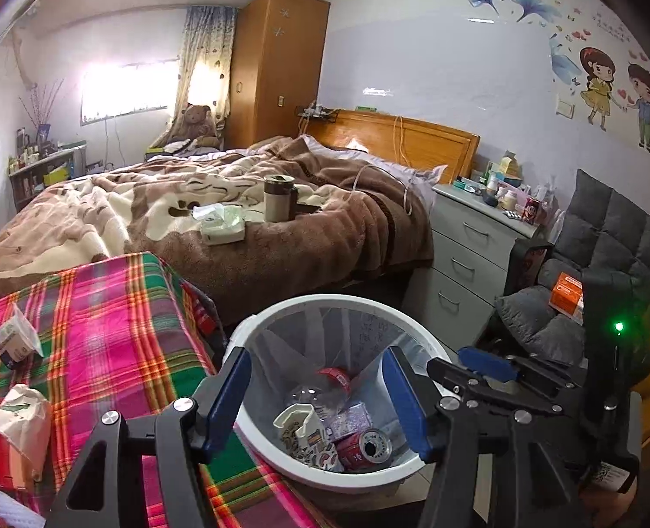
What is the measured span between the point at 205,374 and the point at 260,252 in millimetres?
396

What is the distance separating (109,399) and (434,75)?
1.74 meters

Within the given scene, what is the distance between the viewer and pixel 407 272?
1.09 meters

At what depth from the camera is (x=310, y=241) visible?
26.41 inches

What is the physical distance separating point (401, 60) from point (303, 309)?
1704 mm

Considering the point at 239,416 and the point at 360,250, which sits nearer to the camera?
the point at 239,416

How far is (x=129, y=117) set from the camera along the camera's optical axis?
1697mm

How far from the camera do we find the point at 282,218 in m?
0.71

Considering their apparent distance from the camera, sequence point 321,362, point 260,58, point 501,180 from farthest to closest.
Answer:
point 260,58 → point 501,180 → point 321,362

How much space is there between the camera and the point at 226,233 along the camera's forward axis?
22.37 inches

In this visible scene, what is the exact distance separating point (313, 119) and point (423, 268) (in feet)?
4.69

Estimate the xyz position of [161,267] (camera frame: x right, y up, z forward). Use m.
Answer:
(-0.265, -0.002, 0.375)

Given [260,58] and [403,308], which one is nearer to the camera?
[403,308]

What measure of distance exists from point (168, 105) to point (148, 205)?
2.05 m

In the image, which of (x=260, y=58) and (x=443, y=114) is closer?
(x=443, y=114)

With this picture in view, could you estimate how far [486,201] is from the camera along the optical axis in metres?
0.78

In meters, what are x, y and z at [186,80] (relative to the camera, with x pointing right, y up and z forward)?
(-1.232, 1.700, 1.755)

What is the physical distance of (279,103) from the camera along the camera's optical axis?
181.3 centimetres

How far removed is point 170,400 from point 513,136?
4.776ft

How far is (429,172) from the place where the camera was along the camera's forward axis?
106.9 cm

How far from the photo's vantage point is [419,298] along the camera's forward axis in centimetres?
103.7

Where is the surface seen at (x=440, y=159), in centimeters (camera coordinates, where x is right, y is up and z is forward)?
(57.4, 52.9, 117.0)

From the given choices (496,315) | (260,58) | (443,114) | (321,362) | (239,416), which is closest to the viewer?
(239,416)
